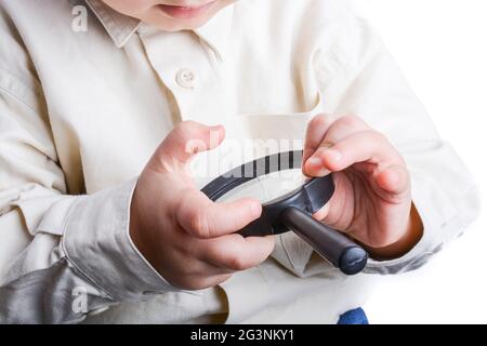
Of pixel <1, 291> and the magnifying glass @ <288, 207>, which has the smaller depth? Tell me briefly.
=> The magnifying glass @ <288, 207>, I think.
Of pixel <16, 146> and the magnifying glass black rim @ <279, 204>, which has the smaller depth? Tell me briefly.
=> The magnifying glass black rim @ <279, 204>, I think.
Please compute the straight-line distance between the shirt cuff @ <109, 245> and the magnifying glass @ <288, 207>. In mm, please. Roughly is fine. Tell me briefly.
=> Around 141 mm.
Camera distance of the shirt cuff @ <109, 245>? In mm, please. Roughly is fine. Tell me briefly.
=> Around 762 mm.
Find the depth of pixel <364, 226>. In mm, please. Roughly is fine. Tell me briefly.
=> 795 mm, roughly.
